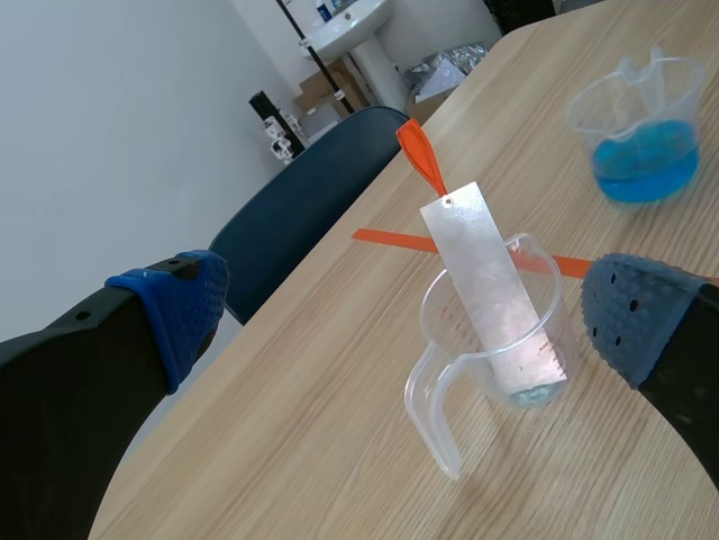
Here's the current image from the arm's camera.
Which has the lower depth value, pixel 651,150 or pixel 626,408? Pixel 626,408.
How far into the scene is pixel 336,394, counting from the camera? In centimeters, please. 42.2 cm.
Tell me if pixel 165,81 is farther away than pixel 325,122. No.
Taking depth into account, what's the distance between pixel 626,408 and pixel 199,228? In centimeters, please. 153.6 cm.
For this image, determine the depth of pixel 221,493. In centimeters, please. 41.3 cm.
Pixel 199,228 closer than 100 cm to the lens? No.
